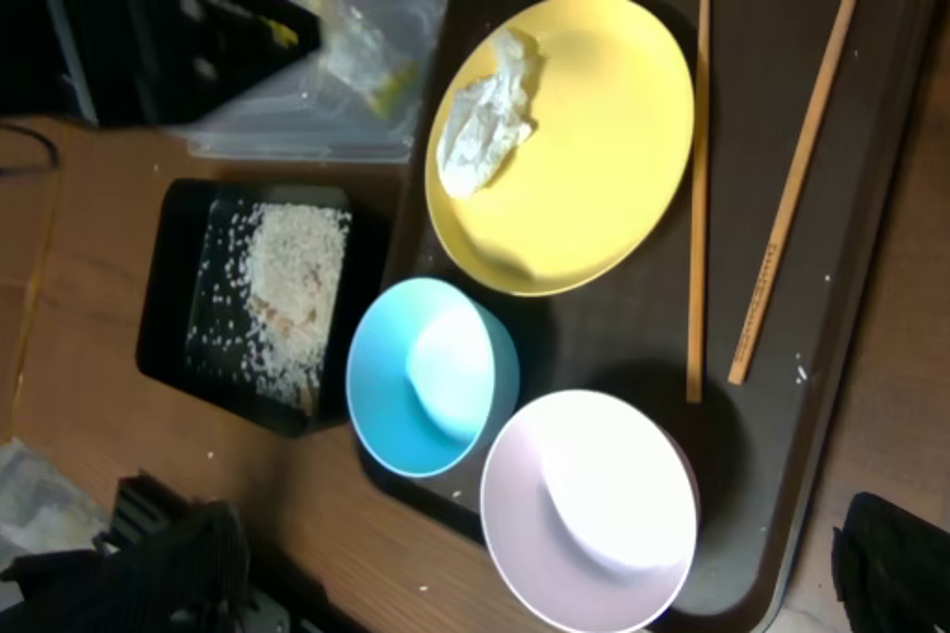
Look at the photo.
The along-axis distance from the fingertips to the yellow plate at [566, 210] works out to 11.5 inches.
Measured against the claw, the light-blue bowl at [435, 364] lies left.
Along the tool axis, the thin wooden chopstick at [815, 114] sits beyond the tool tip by 9.5 inches.
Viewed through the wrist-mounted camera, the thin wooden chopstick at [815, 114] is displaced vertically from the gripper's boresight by 1.8 inches up.
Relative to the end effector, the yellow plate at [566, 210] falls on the right.
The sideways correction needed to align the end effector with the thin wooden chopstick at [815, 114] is 5.4 inches right.
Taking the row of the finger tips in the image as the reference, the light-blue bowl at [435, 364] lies above it.
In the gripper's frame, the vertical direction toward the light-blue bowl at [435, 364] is down.
